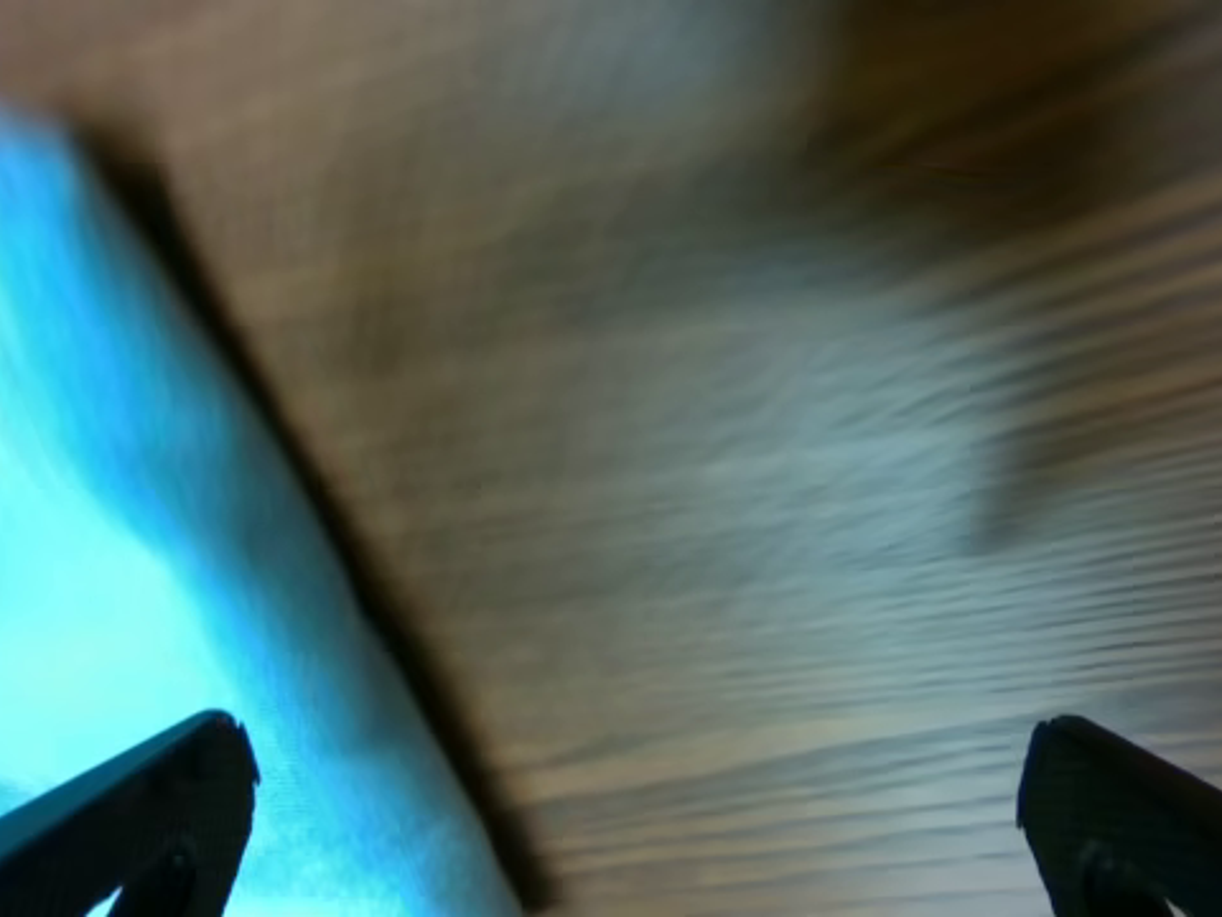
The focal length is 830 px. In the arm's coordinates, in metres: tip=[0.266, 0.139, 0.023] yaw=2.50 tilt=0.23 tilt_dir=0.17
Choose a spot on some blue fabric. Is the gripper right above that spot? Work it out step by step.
Blue fabric: at (87, 574)
Going straight down, the gripper lands at: (673, 568)
Offset right in the picture ≈ -0.095 m
Offset up in the picture ≈ -0.010 m
Picture right, in the arm's axes = (cos(yaw), sin(yaw)) = (cos(2.50), sin(2.50)) = (-0.801, 0.598)
Picture up, in the arm's axes = (-sin(yaw), cos(yaw)) = (-0.598, -0.801)
Move = offset right · picture right + offset up · picture up = -0.095 · (-0.801, 0.598) + (-0.010) · (-0.598, -0.801) = (0.082, -0.049) m
Target = tip + move = (0.266, 0.139) + (0.082, -0.049) = (0.348, 0.090) m
Length of the move = √(0.082² + (-0.049)²) = 0.096 m
Lined up (within 0.02 m)? 0.096 ≥ 0.02, so no
